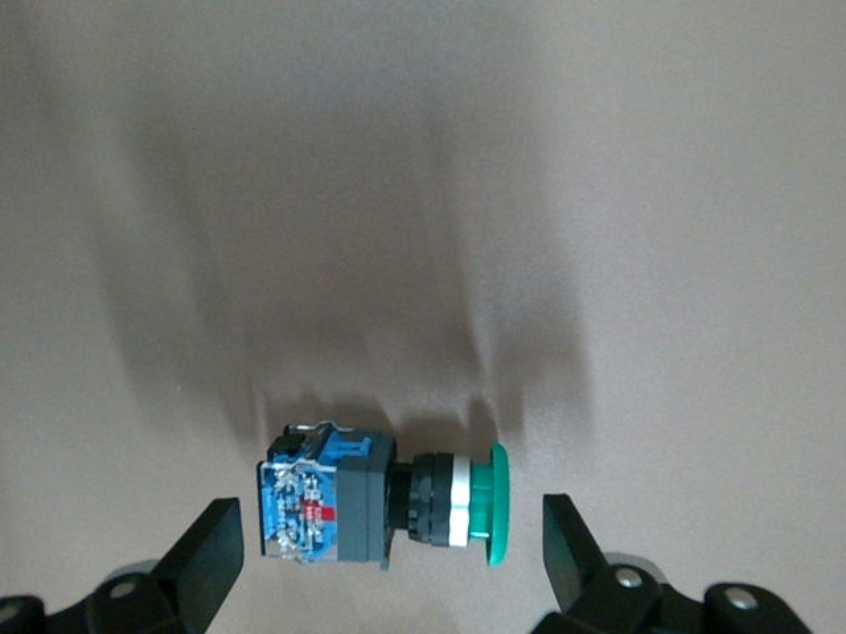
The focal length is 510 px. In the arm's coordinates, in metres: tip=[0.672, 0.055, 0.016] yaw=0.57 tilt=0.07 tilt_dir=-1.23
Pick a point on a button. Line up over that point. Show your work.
Button: pixel (354, 510)
Spot straight below the gripper: (392, 505)
Error right in the image ≈ -0.010 m
Error up in the image ≈ 0.003 m
Image right, in the arm's axes = (cos(yaw), sin(yaw)) = (cos(0.57), sin(0.57)) = (0.842, 0.540)
Image up, in the arm's axes = (-sin(yaw), cos(yaw)) = (-0.540, 0.842)
Move = error right · image right + error up · image up = -0.010 · (0.842, 0.540) + 0.003 · (-0.540, 0.842) = (-0.010, -0.003) m
New position = tip + move = (0.672, 0.055) + (-0.010, -0.003) = (0.662, 0.052) m
Length of the move = √((-0.010)² + (-0.003)²) = 0.010 m
Lined up already (within 0.02 m)? 0.010 < 0.02, so yes
